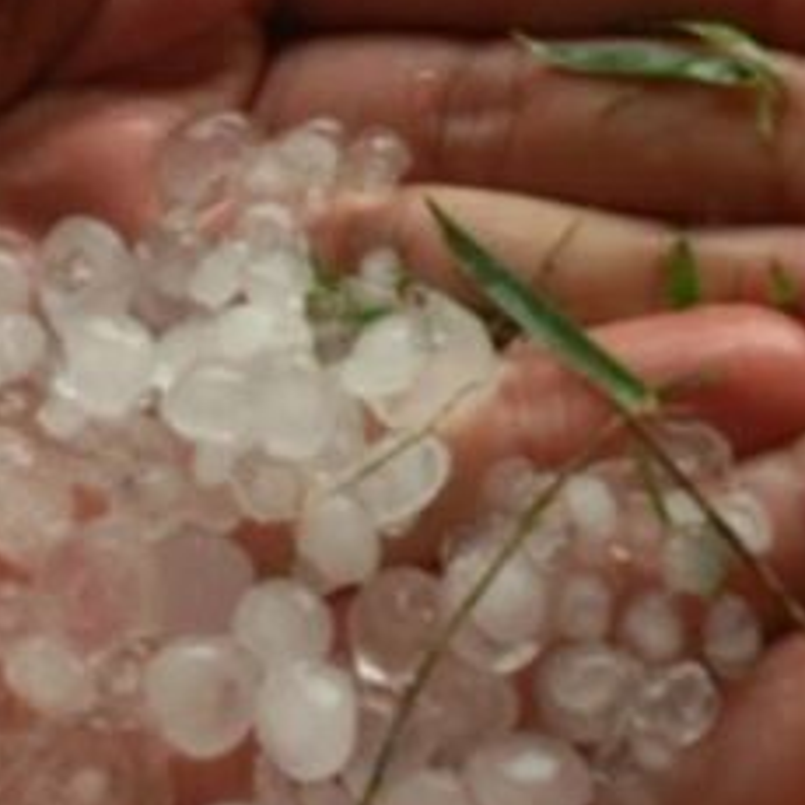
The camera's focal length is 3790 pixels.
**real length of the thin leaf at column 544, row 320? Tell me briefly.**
Approximately 2.6 cm.

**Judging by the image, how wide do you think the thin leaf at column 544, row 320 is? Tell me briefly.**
roughly 0.3 cm

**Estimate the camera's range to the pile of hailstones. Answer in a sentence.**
That's 32.1 cm.

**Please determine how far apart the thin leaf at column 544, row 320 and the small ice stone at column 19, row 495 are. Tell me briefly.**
Estimated: 4.7 cm.

